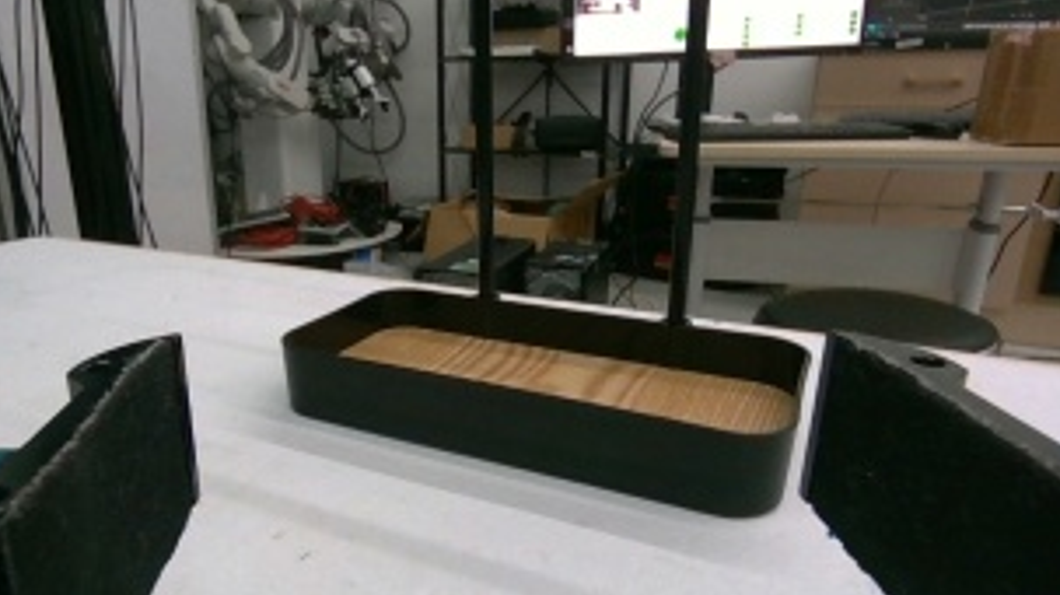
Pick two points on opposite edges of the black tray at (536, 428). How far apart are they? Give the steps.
Real size ≈ 18.4 cm
Edge pixels: (286, 349), (793, 434)
Apparent size = √((793 − 286)² + (434 − 349)²) = 514 px
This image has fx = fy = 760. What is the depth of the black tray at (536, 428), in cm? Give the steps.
Depth = focal length × real size / apparent size = 760 × 18.4 / 514 = 27.2 cm
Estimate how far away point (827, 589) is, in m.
0.204
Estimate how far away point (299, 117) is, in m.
3.166
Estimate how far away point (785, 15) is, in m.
1.515
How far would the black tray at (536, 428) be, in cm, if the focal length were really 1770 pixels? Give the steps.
Depth = focal length × real size / apparent size = 1770 × 18.4 / 514 = 63.4 cm
